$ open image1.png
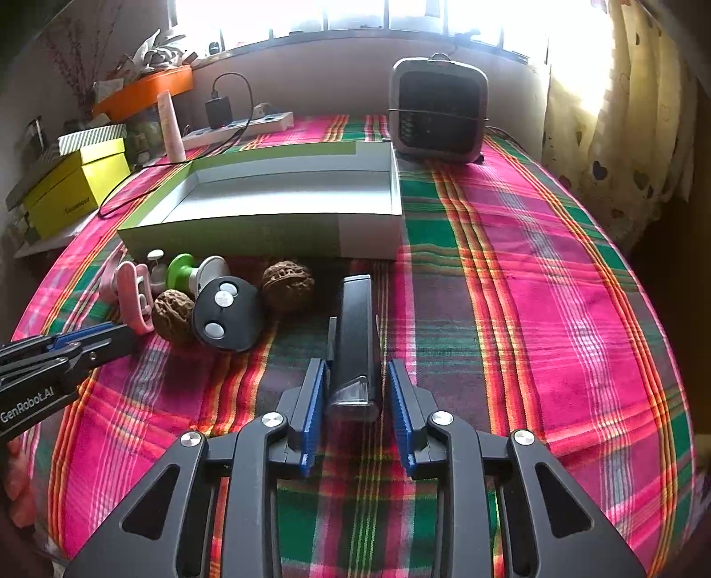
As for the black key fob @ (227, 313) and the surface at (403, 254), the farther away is the surface at (403, 254).
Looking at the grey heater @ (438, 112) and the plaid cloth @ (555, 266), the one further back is the grey heater.
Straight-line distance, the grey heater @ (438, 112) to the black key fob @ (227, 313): 30cm.
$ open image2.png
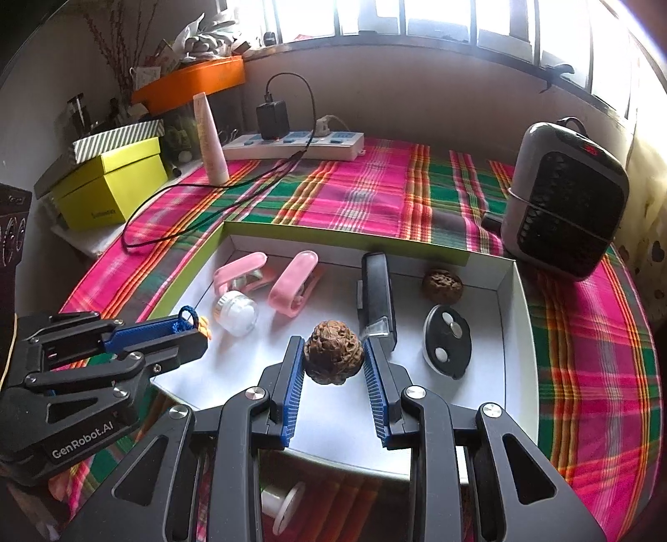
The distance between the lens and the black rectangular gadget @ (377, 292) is 16cm.
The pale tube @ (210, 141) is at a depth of 29cm.
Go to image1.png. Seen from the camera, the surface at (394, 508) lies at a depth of 9cm.
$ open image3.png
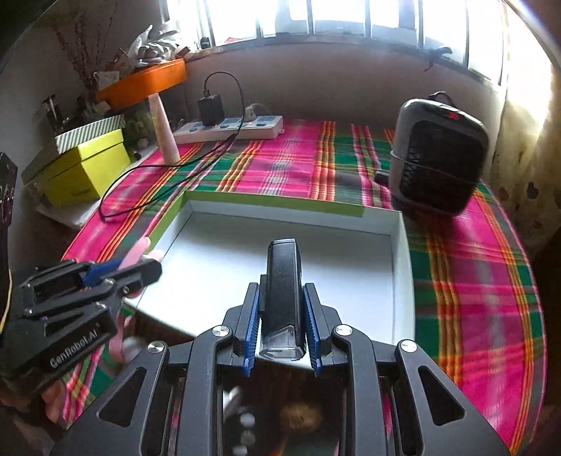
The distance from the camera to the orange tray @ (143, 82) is 35cm.
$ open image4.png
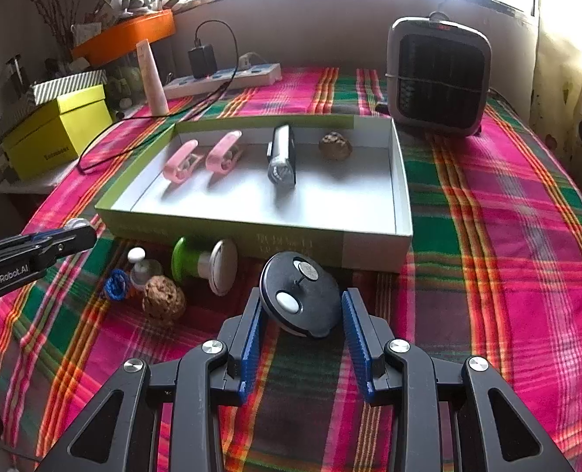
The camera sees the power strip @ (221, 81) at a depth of 43cm.
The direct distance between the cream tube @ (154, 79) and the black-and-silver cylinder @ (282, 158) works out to 34cm.
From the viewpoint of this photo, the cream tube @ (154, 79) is 35cm away.
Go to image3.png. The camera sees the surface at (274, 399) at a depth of 12cm.
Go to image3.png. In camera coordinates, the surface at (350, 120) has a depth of 48cm.
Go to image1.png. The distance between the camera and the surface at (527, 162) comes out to 34cm.
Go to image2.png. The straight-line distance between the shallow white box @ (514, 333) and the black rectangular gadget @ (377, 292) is 10cm.
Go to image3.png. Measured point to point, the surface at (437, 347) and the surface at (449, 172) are 18cm apart.
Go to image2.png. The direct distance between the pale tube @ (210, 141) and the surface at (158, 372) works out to 32cm.
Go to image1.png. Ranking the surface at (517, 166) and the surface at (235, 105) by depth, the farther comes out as the surface at (235, 105).
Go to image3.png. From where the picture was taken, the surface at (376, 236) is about 21cm away.
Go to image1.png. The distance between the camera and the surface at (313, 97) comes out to 52cm.
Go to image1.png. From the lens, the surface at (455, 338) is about 14cm away.
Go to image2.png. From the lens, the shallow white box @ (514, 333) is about 14cm away.
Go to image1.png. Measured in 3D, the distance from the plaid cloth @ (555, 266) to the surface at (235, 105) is 76cm.
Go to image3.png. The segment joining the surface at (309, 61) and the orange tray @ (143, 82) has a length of 41cm.
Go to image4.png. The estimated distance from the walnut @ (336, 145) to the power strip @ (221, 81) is 34cm.
